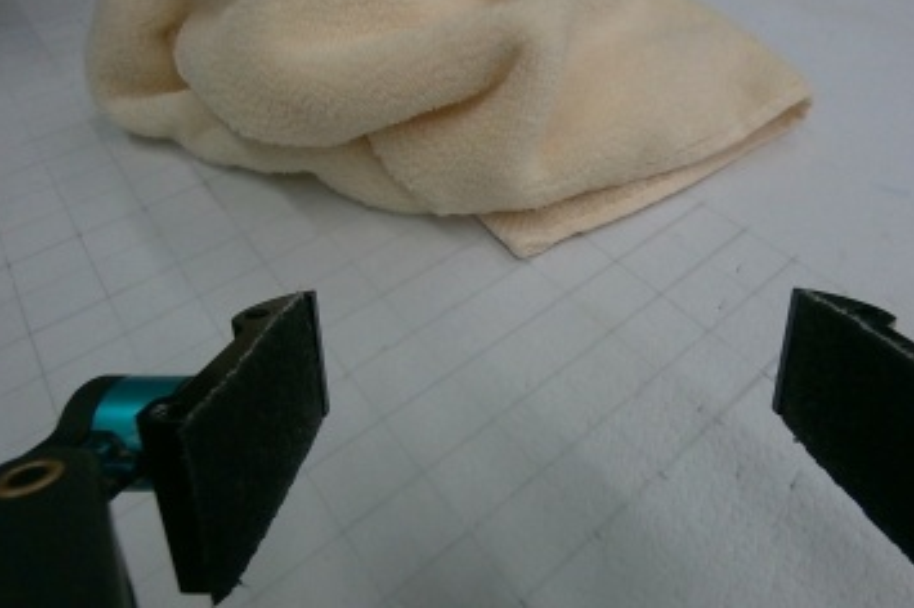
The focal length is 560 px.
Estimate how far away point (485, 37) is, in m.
0.167
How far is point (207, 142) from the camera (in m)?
0.226
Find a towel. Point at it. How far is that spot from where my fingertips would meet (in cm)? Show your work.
Where the fingertips would meet: pixel (535, 331), depth ≈ 11.2 cm
Towel: pixel (449, 94), depth ≈ 17.6 cm
Ahead = object depth - fingertip depth = 17.6 - 11.2 = 6.4 cm
Right of the fingertips ≈ -2.2 cm
Down from the fingertips ≈ -7.1 cm
Distance = √(ahead² + right² + down²) = √(6.4² + (-2.2)² + (-7.1)²) = 9.8 cm
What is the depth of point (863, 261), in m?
0.189
